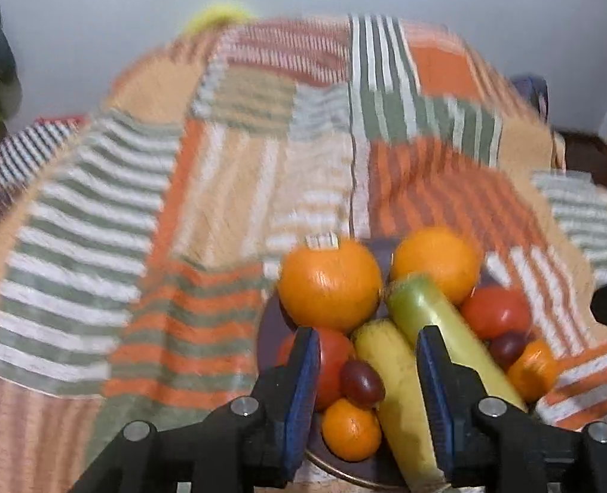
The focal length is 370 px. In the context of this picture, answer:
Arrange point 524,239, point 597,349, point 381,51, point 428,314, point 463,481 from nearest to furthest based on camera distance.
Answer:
1. point 463,481
2. point 428,314
3. point 597,349
4. point 524,239
5. point 381,51

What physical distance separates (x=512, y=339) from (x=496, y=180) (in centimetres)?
23.7

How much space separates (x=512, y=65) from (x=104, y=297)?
1.707 meters

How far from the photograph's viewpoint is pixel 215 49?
1.479 feet

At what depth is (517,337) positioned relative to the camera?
0.587 feet

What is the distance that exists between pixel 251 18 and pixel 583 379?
130.8 cm

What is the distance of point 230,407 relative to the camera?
83 mm

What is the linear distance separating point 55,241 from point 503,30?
162.0 cm

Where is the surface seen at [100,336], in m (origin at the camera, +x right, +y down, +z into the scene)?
(-0.156, 0.065, 0.240)

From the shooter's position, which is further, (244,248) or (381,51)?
(381,51)

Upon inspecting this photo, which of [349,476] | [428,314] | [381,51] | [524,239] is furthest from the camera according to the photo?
[381,51]

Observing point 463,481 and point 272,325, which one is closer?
point 463,481

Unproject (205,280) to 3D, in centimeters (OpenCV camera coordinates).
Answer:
(-7.7, 2.6, 27.8)

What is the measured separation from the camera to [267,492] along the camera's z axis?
0.169 metres

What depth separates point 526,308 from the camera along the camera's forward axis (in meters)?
0.203

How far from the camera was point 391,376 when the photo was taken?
0.590 ft

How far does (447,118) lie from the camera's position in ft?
1.380

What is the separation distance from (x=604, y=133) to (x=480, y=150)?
1985 mm

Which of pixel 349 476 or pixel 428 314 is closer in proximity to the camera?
pixel 349 476

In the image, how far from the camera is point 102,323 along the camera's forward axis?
0.249 m

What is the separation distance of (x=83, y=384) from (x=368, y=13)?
1.341 metres

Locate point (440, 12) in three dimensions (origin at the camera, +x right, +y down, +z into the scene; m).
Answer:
(0.474, -0.888, 1.111)

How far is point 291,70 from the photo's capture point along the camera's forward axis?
1.496 feet
